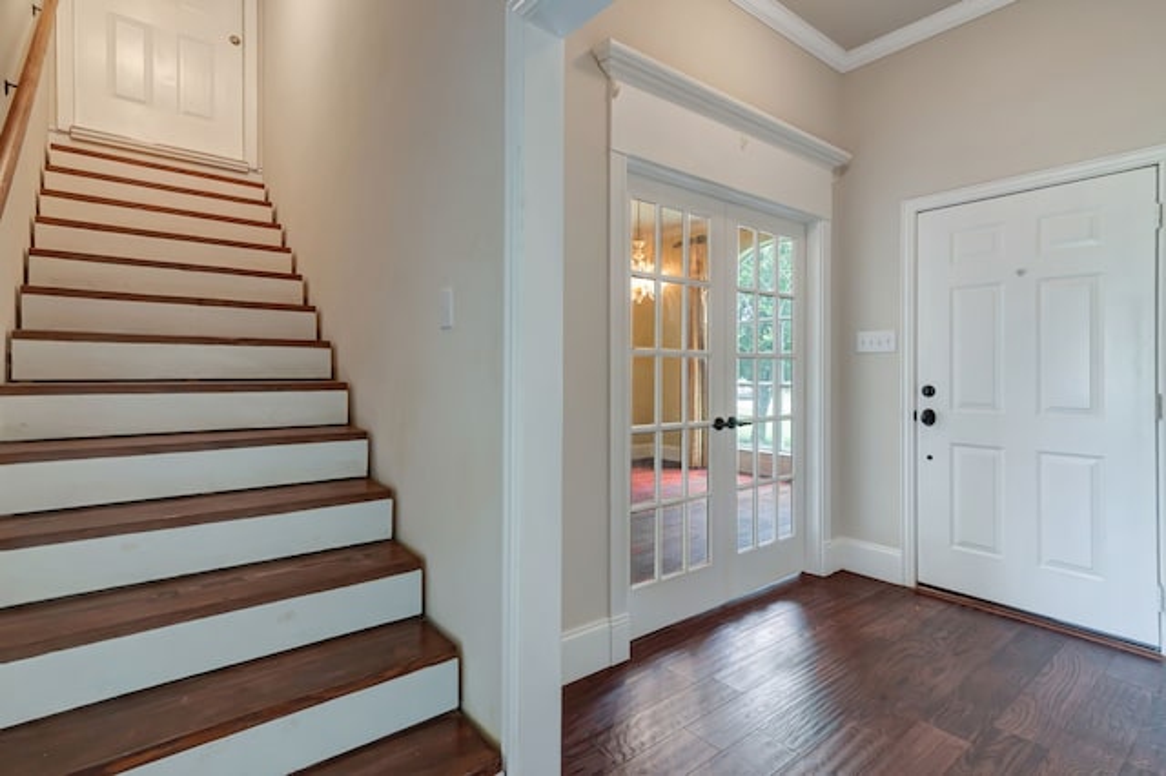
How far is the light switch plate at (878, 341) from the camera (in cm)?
315.3
